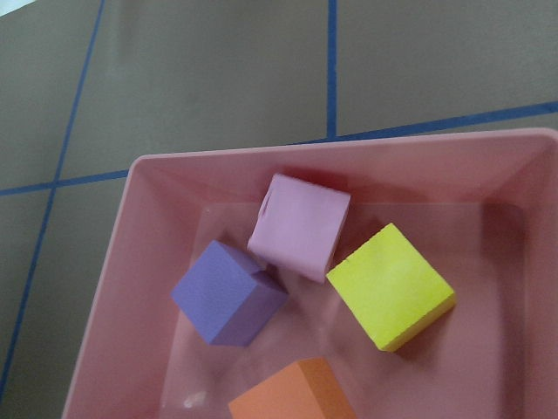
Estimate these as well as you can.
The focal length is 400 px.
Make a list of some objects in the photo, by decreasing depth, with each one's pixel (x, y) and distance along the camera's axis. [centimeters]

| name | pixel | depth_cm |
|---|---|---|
| purple cube | [227, 297] | 31.8 |
| pink plastic bin | [482, 209] | 31.7 |
| pink cube | [297, 229] | 31.2 |
| yellow cube | [392, 291] | 27.3 |
| orange cube | [309, 388] | 26.8 |

